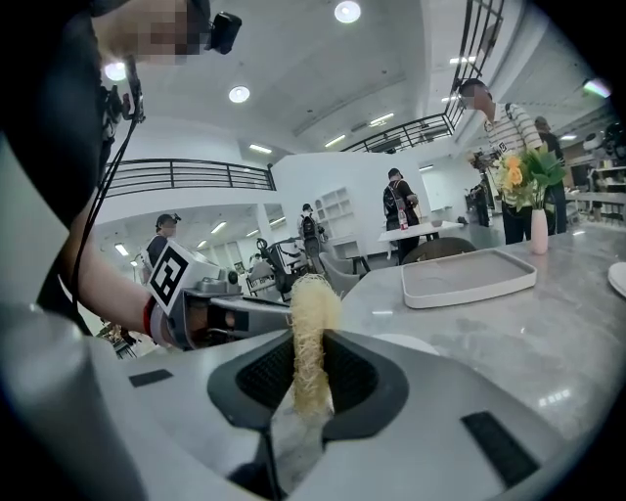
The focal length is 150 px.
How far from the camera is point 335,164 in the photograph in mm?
3346

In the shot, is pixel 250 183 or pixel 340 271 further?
pixel 250 183

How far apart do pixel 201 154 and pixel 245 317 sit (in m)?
4.67

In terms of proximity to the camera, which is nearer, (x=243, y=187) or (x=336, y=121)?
(x=243, y=187)

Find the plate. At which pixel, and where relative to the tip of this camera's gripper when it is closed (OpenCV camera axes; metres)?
[412,342], offset (0.159, 0.083, 0.073)

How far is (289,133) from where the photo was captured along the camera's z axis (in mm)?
4749

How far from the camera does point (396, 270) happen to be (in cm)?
49.8

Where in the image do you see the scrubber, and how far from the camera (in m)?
[311, 333], 0.098 m

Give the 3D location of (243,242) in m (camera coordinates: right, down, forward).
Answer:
(-2.574, -0.434, 5.217)

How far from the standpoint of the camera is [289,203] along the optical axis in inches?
165.17

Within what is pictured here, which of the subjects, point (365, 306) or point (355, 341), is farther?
point (365, 306)

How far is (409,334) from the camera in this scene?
0.20 metres

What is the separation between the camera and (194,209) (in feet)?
8.98

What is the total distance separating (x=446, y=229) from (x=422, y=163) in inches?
169.05

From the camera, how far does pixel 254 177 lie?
158.85 inches

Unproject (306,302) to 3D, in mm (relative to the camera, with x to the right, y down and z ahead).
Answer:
(-4, 38, 111)

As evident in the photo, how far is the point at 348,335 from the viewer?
0.10 m

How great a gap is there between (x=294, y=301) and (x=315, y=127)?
6603mm

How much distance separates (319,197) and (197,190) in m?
2.96
